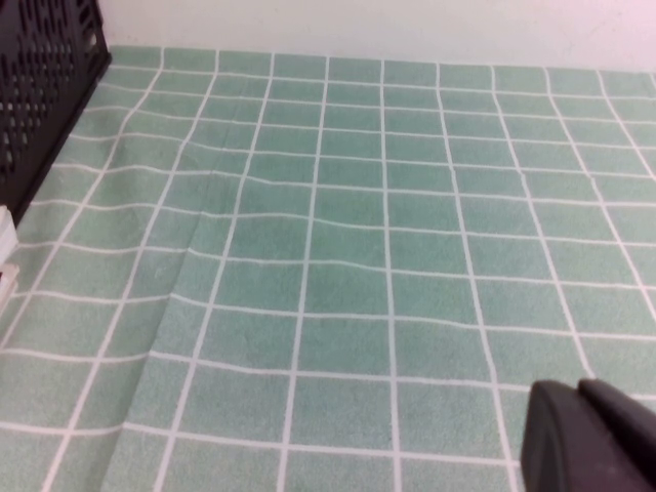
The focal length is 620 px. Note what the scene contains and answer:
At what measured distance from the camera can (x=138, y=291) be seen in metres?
0.33

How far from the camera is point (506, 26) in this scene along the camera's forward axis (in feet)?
1.73

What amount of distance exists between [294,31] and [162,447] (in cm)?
38.8

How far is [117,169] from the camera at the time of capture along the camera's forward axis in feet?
1.35

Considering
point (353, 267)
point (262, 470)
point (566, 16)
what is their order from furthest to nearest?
point (566, 16) > point (353, 267) > point (262, 470)

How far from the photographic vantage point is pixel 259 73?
524mm

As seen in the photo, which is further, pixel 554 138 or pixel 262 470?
pixel 554 138

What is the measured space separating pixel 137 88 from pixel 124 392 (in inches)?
11.52

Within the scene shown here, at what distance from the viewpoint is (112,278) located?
1.096 feet

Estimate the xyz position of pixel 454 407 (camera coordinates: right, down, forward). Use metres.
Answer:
(0.062, 0.071, 0.286)

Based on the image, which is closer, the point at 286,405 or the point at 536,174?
the point at 286,405

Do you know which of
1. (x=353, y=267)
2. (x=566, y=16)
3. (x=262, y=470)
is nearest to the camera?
(x=262, y=470)

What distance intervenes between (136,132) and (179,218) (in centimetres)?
10.8

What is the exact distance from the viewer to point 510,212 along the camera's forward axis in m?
0.40

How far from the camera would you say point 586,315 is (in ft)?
1.10

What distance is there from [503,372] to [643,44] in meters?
0.39

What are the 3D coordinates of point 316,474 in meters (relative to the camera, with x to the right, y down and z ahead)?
(-0.002, 0.091, 0.257)

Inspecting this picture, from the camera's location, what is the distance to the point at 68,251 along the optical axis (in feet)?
1.14

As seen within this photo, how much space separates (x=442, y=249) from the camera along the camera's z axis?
0.37 metres

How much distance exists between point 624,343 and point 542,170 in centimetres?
15.5

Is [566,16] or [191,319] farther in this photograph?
[566,16]

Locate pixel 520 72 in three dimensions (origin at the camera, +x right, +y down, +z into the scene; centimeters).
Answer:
(17.4, -15.8, 54.4)

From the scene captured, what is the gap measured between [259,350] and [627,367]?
0.18 m
